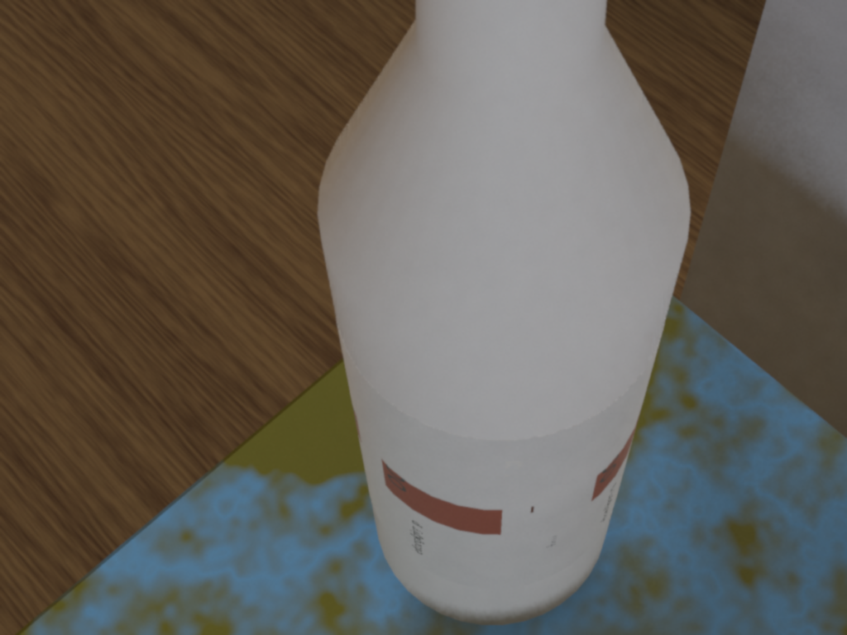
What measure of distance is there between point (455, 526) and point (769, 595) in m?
0.134

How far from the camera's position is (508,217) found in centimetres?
23.0

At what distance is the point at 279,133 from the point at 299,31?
149 mm

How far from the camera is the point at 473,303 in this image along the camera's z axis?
0.797 feet

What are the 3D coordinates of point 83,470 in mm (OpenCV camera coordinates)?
(-337, 152, 1309)

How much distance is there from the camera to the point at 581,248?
0.779 ft

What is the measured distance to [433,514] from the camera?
336mm

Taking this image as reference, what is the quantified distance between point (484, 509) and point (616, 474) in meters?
0.043

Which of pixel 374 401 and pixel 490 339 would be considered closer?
pixel 490 339

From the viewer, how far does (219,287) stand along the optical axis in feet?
4.605

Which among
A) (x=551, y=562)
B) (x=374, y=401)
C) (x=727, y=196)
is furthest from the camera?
(x=727, y=196)

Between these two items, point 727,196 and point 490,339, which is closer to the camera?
point 490,339

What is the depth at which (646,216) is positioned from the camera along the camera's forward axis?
0.246m

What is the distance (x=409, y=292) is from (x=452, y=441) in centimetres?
5.3

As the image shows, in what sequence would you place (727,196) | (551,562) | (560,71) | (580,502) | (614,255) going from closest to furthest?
(560,71)
(614,255)
(580,502)
(551,562)
(727,196)

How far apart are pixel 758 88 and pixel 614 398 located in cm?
36.3

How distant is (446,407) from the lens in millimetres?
273

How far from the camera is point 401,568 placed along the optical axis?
0.405 metres

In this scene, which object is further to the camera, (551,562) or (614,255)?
(551,562)

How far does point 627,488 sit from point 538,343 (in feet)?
0.654

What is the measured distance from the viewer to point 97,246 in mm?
1432

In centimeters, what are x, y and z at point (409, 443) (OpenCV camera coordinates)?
(-0.3, 2.9, 30.1)

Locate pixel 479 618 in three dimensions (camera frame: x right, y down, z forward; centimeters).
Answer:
(1.7, 9.4, 41.0)
